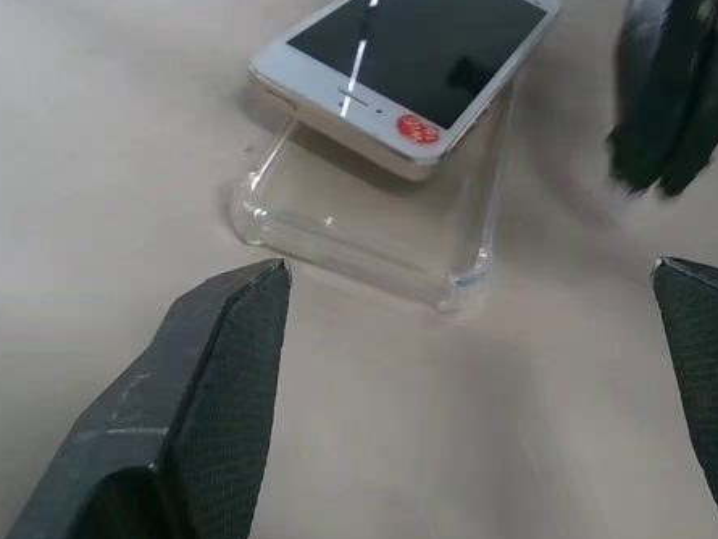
Query: Need depth of the spot at (518, 250) from the camera. I need it in inches. A rough figure will do. Reply in plain English.
Result: It's about 6 inches away.
Query: Checking: how far is the spot at (504, 389) from the spot at (499, 146)? I need it in inches. A rough figure will do. Reply in plain English.
Result: Roughly 3 inches.
Query: Can you measure the spot at (549, 212) to the spot at (410, 525)? I need it in inches. A rough figure will do. Reply in plain English.
Result: That's roughly 4 inches.
Query: What's the camera depth reading for the spot at (410, 525)? I need it in inches. A rough figure will do. Reply in plain English.
Result: The camera is 4 inches from the spot at (410, 525).
Query: Compute the depth of the spot at (499, 146) in camera coordinates. I need it in inches. A rough figure will do. Reply in plain English.
Result: Close to 7 inches.
Query: From the camera, how far is the spot at (279, 52)? I need it in inches. A rough figure will do. Reply in plain English.
Result: I'd estimate 7 inches.
